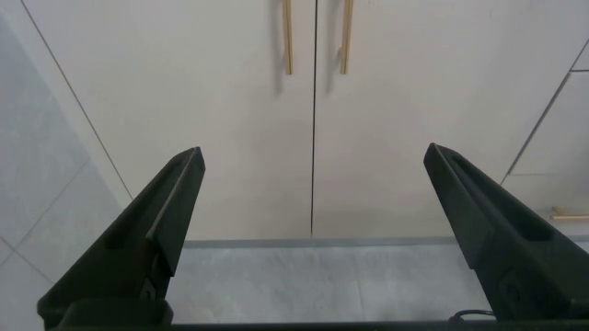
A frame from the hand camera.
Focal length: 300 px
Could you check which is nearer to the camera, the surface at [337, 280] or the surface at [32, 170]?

the surface at [32, 170]

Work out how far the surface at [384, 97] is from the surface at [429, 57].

3.4 inches

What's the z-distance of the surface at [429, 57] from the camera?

17.7 inches

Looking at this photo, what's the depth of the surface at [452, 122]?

20.8 inches

